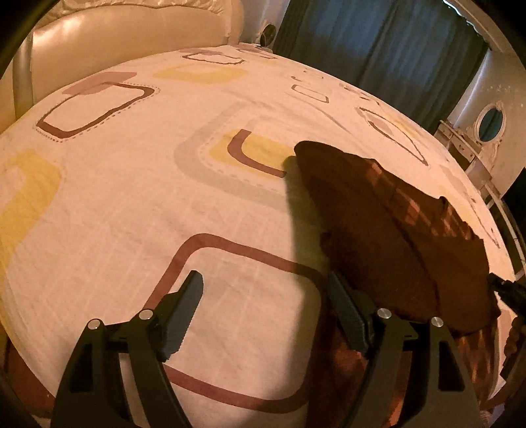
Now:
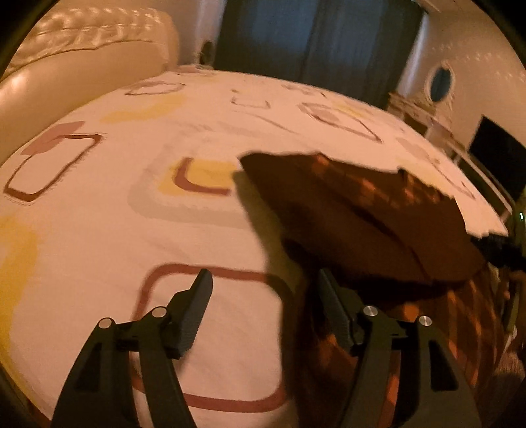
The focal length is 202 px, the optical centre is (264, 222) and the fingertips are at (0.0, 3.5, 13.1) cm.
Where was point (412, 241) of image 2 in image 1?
[438, 275]
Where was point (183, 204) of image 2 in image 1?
[234, 175]
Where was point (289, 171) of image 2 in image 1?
[344, 169]
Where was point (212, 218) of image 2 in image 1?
[263, 197]
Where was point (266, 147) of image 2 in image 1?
[322, 140]
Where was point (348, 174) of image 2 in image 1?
[398, 188]
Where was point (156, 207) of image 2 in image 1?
[204, 171]
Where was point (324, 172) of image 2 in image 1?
[376, 180]
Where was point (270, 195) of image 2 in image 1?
[320, 188]
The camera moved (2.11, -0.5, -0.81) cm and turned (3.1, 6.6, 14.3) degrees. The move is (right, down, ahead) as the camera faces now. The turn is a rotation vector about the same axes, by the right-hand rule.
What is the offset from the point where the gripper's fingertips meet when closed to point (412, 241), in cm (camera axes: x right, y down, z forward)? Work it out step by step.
Match in image 1: (438, 275)
Lens distortion: too large to triangulate
Depth ≈ 17.8 cm
Right of the camera ≈ 16.2 cm
Down from the camera ≈ 2.1 cm
Offset = (right, down, depth) − fingertips = (16.2, 2.1, 17.8) − (0.0, 3.5, 13.1) = (16.2, -1.4, 4.7) cm
Would closing now pinch that exact spot? no
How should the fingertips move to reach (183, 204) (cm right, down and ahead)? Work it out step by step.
Match in image 1: (234, 175)
Lens distortion: too large to triangulate
Depth ≈ 17.5 cm
Right of the camera ≈ -7.5 cm
Down from the camera ≈ -1.7 cm
Offset = (right, down, depth) − fingertips = (-7.5, -1.7, 17.5) − (0.0, 3.5, 13.1) = (-7.5, -5.2, 4.4) cm
Would closing now pinch that exact spot? no
